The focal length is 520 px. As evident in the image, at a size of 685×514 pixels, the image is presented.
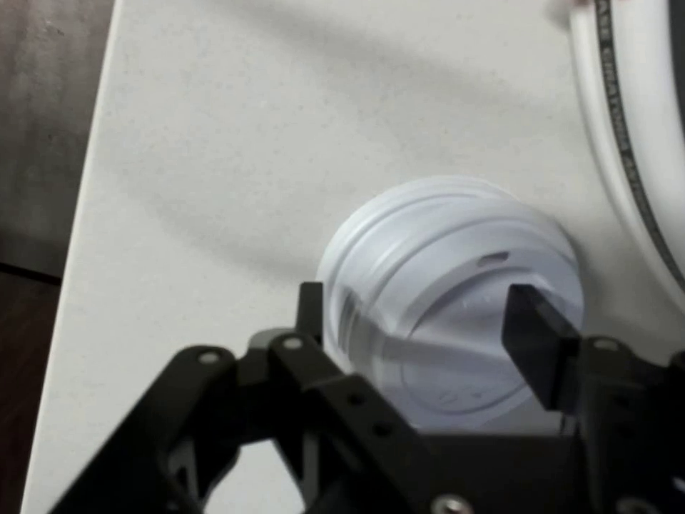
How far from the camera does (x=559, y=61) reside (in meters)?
0.166

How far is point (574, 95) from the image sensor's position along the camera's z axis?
0.560 feet

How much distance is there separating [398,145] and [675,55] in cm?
8.1

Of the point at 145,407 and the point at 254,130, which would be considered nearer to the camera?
the point at 145,407

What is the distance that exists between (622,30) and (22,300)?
1.035 metres

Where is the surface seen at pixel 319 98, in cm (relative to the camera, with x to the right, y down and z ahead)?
(-0.7, -5.0, 16.3)

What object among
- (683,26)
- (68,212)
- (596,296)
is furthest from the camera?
(68,212)

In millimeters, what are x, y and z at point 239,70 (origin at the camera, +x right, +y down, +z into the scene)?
(-31, -57, 157)

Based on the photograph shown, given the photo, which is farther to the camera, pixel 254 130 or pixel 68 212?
pixel 68 212

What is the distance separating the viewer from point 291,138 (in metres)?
0.167

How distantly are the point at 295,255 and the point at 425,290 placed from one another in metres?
0.048

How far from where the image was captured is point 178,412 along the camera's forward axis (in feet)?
0.314

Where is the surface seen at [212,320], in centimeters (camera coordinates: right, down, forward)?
(-4.8, 2.3, 18.8)

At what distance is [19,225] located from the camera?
102.1 centimetres

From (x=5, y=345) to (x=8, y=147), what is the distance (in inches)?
15.66

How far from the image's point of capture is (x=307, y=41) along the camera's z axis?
0.156 m

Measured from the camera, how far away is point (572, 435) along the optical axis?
0.105m

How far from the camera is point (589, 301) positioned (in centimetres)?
20.2

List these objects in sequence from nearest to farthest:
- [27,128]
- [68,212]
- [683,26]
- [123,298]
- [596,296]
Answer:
[683,26]
[123,298]
[596,296]
[27,128]
[68,212]

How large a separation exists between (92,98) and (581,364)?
3.380 ft

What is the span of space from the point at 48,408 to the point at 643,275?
23.0cm

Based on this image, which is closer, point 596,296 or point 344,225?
point 344,225

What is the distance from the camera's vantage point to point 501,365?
0.609 feet
